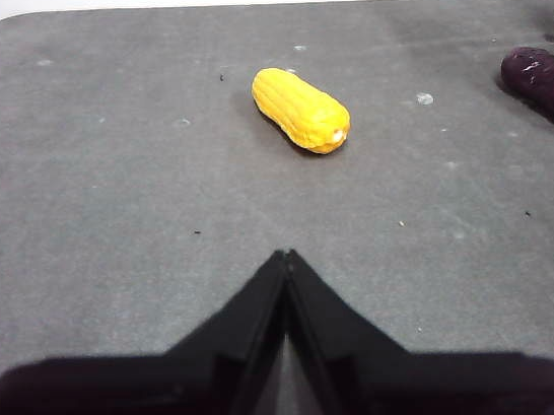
Operator: Not the length, the width: how wide is the yellow corn cob?
A: 4.6 cm B: 2.1 cm
Robot: A
